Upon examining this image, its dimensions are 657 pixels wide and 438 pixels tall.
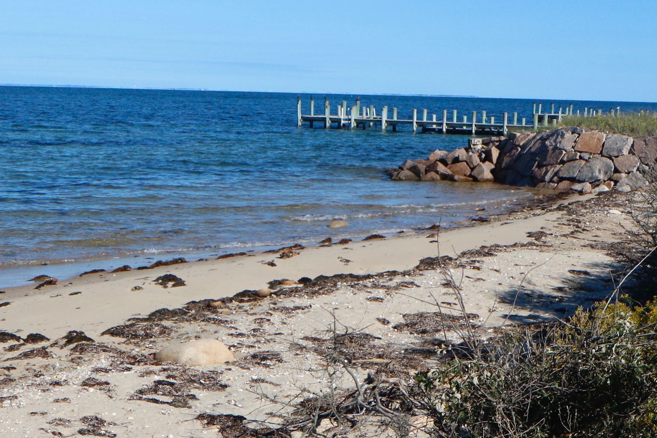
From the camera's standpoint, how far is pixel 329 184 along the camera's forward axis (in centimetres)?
3040

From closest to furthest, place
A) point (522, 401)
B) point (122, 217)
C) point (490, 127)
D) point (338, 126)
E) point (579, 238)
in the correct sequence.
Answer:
point (522, 401) → point (579, 238) → point (122, 217) → point (490, 127) → point (338, 126)

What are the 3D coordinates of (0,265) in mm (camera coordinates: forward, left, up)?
(15437, 5652, -796)

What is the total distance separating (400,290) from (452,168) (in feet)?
68.7

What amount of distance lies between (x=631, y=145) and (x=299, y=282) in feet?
62.7

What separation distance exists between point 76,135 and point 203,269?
3830cm

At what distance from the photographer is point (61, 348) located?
379 inches

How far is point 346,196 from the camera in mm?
27145

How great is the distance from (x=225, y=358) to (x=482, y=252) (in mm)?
7275

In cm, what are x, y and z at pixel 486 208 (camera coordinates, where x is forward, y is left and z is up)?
(2455, -436, 29)

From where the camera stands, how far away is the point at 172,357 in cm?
904

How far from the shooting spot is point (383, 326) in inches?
410

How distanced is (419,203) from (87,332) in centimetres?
1636

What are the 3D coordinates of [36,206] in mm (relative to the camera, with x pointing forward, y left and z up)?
(22136, 7224, 319)

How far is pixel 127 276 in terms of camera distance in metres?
14.2

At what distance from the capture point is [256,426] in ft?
23.5

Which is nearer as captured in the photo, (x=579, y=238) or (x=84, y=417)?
(x=84, y=417)

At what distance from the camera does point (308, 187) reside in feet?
96.5

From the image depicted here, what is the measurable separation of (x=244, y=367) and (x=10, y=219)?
42.5ft

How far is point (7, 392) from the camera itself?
26.5ft

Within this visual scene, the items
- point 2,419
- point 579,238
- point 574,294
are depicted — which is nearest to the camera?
point 2,419

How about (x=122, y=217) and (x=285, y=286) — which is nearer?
(x=285, y=286)

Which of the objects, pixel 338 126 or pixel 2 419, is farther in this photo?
pixel 338 126
